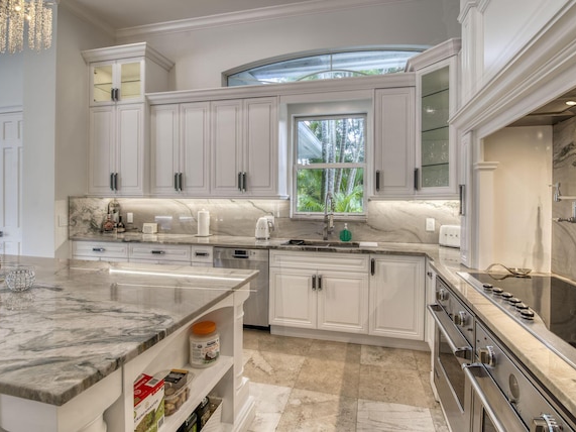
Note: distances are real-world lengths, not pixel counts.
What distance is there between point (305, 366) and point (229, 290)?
1.55 meters

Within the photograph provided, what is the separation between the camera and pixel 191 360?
5.13 ft

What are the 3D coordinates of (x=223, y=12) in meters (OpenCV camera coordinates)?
(-0.76, -2.40, 3.94)

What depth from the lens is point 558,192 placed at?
5.64ft

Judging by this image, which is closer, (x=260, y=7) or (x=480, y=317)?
(x=480, y=317)

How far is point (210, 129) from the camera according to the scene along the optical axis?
3.78 meters

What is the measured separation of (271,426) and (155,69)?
3.94 m

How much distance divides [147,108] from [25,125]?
4.39 feet

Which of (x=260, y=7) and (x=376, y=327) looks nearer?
(x=376, y=327)

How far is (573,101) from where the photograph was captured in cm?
144

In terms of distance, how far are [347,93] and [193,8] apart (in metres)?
2.12

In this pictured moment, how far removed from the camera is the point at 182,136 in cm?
387

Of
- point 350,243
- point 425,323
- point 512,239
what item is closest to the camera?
point 512,239

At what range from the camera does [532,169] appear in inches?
76.4

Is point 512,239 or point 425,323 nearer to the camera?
point 512,239

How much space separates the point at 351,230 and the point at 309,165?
885 millimetres

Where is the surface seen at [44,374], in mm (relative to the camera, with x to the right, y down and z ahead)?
(-545, 356, 749)

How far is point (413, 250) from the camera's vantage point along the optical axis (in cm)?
295

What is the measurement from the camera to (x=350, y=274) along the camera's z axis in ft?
10.2

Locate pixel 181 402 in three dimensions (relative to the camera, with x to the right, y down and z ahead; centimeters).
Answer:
(-42, 72, 130)

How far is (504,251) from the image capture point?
201 centimetres

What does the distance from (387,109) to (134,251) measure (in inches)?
119

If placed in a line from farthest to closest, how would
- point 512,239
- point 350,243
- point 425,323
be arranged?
point 350,243 → point 425,323 → point 512,239
